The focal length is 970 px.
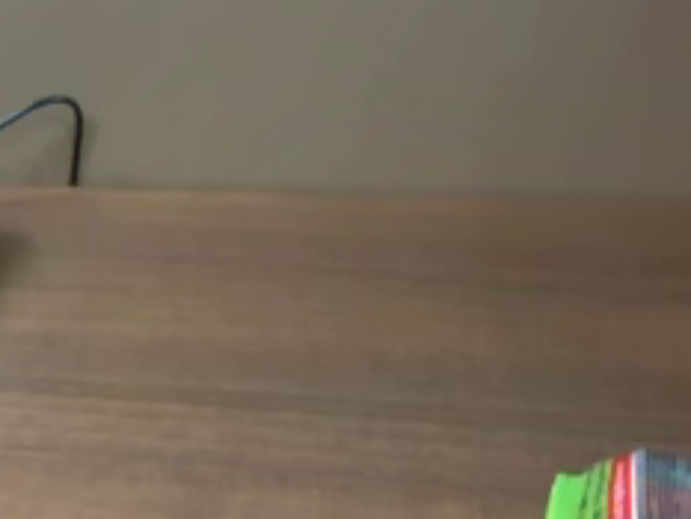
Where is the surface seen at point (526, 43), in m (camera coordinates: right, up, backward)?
(0.103, 0.129, -0.606)

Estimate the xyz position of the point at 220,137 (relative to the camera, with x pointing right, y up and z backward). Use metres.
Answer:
(-0.081, 0.079, -0.621)

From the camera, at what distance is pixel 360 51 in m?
0.60

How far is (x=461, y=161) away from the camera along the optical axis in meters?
0.64

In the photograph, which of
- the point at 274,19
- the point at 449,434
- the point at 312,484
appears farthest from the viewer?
the point at 274,19

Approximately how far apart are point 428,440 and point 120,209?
0.27 meters

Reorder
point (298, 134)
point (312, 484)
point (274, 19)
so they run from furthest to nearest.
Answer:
1. point (298, 134)
2. point (274, 19)
3. point (312, 484)

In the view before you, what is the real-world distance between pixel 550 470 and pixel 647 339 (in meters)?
0.12

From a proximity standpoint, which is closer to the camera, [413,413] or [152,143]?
[413,413]

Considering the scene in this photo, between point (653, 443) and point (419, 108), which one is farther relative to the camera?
point (419, 108)

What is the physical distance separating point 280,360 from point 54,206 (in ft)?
0.72

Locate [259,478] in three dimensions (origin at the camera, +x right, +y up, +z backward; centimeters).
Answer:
(-3.5, -8.6, -38.6)

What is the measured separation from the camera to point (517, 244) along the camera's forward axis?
0.58 meters

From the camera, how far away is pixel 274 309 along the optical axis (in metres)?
0.50

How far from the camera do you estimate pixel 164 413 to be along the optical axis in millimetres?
416

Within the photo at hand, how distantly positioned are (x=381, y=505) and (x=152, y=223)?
261 millimetres

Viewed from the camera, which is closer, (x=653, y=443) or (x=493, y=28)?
(x=653, y=443)

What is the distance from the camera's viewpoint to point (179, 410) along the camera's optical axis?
41.9 cm

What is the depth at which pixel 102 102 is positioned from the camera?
0.60 m

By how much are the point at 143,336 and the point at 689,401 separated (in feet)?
0.80

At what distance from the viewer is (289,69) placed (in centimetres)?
60.2

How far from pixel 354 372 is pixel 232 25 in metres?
0.24

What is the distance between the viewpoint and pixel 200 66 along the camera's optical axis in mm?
596
